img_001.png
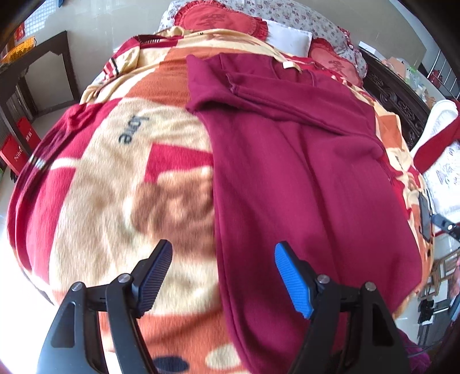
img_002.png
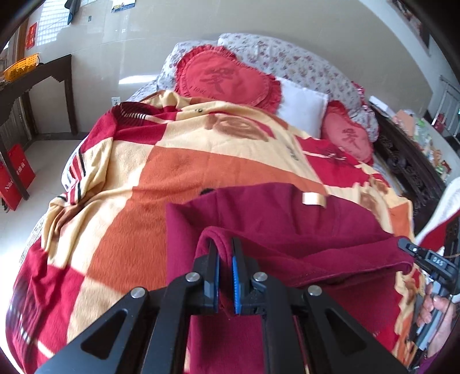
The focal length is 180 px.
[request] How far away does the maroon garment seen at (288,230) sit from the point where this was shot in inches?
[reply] approx. 9.4 inches
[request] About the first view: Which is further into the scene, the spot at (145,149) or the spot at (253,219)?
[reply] the spot at (145,149)
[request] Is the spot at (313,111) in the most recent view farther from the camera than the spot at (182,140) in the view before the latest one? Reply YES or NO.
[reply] YES
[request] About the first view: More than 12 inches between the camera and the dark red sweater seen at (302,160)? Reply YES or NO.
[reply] NO
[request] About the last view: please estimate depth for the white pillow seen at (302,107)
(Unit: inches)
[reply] approx. 24.7 inches
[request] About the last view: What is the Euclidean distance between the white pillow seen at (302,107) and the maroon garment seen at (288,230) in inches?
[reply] approx. 25.0 inches
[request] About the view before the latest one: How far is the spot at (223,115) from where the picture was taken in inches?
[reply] approx. 8.4 inches
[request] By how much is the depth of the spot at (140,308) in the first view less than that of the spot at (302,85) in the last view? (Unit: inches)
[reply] 24.2 inches
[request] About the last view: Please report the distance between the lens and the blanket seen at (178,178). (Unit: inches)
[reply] approx. 9.6 inches
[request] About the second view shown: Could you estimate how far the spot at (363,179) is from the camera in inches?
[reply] approx. 14.5 inches
